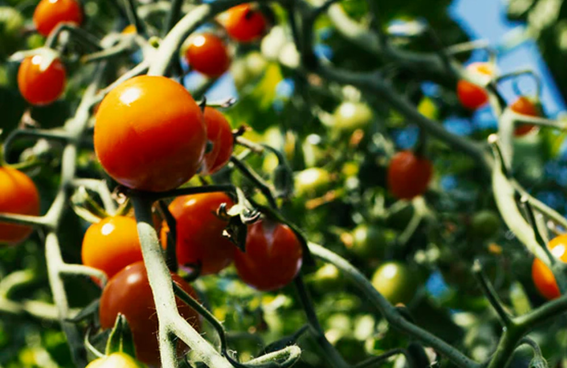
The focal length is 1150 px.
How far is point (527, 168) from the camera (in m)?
0.799
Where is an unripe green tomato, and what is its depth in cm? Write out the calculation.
Position in the image: (395, 282)
Edge pixels: (376, 269), (413, 294)
Apparent size = √((413 − 376)² + (294 − 269)²) = 45 px
True size ≈ 2.4 cm
Depth = focal length × true size ÷ apparent size = 1150 × 2.4 ÷ 45 = 61.3 cm
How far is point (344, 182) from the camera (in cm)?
68.6
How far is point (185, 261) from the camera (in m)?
0.434
